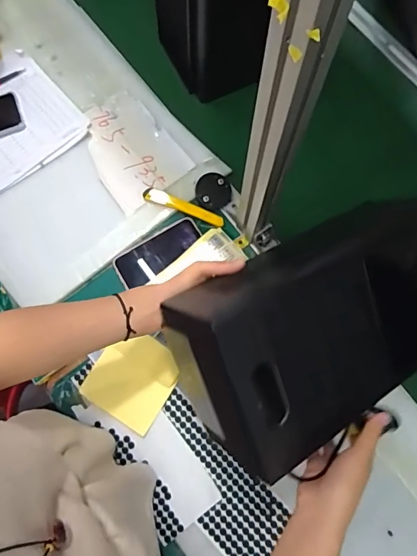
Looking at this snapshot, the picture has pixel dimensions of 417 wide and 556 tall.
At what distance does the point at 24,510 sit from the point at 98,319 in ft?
0.70

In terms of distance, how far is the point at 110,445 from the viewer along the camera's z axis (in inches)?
23.06

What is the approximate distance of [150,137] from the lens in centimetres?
74.8

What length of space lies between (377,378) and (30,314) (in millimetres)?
398

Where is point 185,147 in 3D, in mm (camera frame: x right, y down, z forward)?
(-40, -223, 734)

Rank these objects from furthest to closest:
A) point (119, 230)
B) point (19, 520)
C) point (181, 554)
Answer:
point (119, 230) → point (181, 554) → point (19, 520)

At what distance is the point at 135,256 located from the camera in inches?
27.40

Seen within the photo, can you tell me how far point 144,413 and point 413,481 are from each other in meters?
0.40

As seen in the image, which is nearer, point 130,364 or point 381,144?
point 130,364

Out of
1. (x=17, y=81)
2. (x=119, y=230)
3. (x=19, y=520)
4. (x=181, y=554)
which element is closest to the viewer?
(x=19, y=520)

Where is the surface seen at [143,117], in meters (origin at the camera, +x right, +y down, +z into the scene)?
(-0.114, -0.285, 0.757)

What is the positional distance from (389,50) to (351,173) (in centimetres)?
22.9

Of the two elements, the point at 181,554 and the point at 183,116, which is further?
the point at 183,116

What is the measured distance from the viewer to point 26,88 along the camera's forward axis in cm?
77.3

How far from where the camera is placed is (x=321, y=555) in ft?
1.22

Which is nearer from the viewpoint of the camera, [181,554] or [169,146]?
[181,554]

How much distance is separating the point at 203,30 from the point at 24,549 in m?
0.70

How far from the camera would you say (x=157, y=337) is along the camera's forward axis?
62.6cm

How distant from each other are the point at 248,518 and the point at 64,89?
775 millimetres

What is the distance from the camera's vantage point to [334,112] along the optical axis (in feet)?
2.80

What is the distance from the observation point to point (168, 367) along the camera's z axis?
0.63 m

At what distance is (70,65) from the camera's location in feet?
2.60

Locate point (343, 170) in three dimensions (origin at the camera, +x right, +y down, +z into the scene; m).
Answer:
(0.281, -0.223, 0.890)
